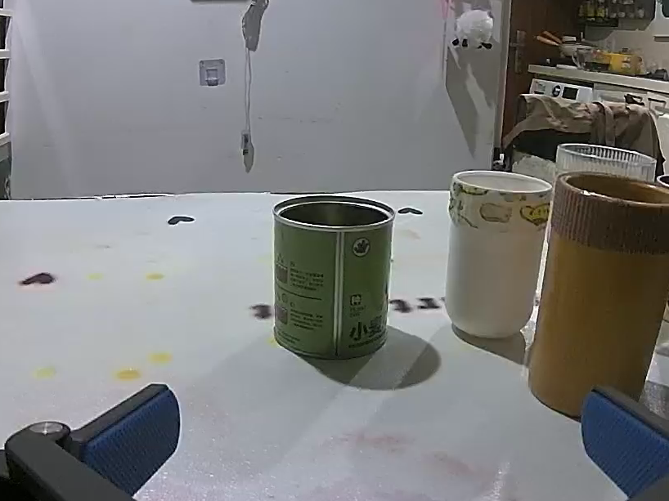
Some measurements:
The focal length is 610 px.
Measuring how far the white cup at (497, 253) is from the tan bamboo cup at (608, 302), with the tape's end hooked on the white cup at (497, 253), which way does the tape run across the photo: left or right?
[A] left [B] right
[B] right
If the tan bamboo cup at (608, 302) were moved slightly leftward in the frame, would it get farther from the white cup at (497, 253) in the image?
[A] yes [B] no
[B] no
